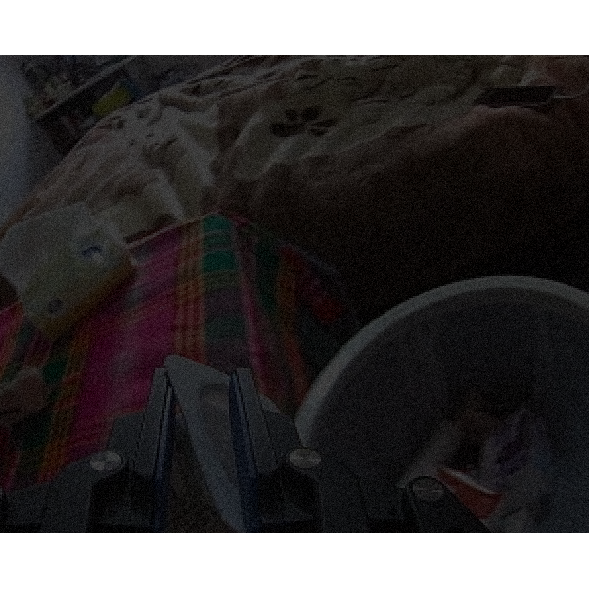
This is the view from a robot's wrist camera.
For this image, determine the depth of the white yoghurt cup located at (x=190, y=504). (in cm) ~9 cm.
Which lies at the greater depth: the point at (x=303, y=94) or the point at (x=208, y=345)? The point at (x=303, y=94).
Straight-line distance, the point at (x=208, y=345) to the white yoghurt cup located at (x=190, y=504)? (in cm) ~22 cm.
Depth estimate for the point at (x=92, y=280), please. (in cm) ~39 cm.
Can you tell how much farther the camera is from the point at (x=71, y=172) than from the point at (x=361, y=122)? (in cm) ~31 cm.
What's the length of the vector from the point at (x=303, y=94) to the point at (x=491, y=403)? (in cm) ~66 cm.
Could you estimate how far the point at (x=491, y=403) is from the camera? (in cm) ~31 cm.
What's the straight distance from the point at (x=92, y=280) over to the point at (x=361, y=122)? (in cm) ~52 cm.
